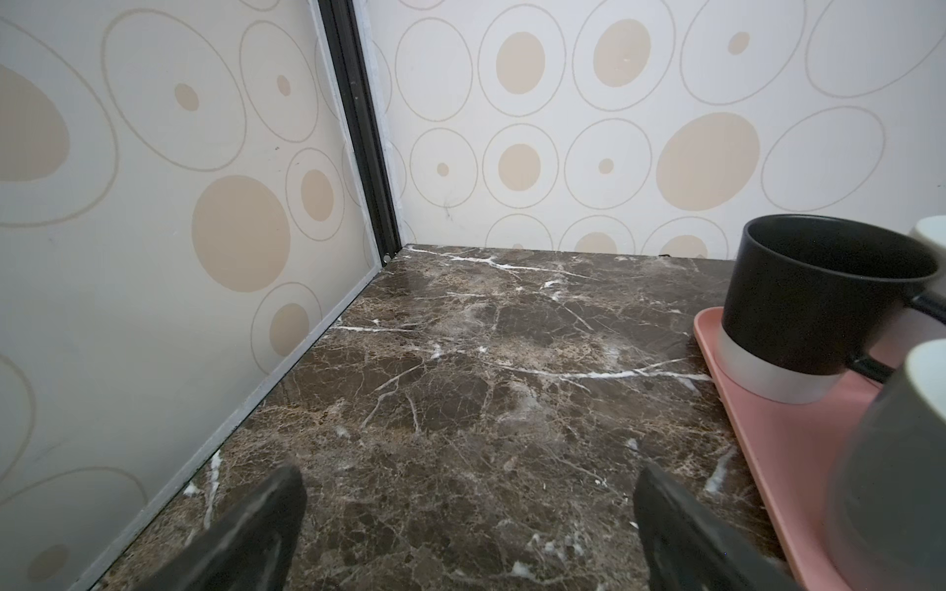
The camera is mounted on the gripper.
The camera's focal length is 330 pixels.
The fingertips will meet the black mug at pixel <826, 276> after a gripper-frame move of 19.5 cm to the right, 1.5 cm up and 10.3 cm forward.
In the photo, the pink tray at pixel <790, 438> is found to the right of the gripper.
The handle at pixel <859, 364> lies to the gripper's right.
To be level with the handle at pixel <859, 364>, the gripper must still advance 10.0 cm.
Measured along the approach axis, the fingertips are short of the pink tray by 8.9 cm.
